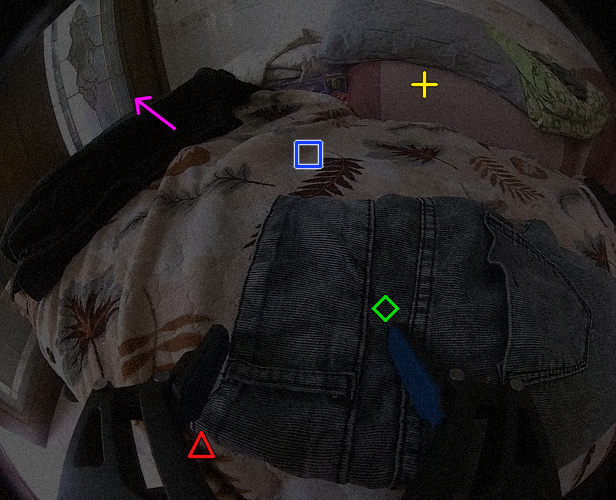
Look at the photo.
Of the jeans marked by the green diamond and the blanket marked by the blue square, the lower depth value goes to the jeans.
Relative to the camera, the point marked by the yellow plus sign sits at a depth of 42.1 cm.
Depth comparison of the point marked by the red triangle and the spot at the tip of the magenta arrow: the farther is the spot at the tip of the magenta arrow.
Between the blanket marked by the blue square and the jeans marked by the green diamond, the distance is 26.9 cm.
